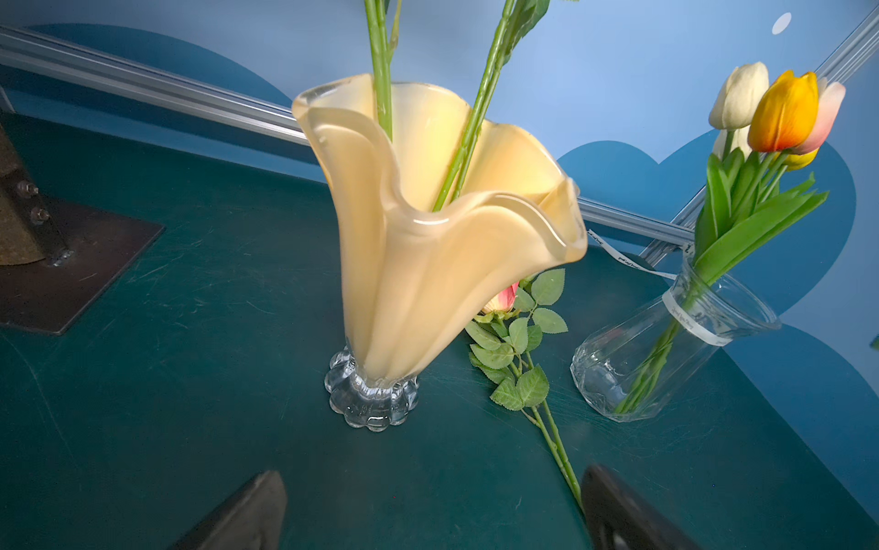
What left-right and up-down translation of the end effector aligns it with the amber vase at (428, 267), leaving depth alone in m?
0.003 m left / 0.036 m up
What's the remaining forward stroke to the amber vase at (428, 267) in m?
0.064 m
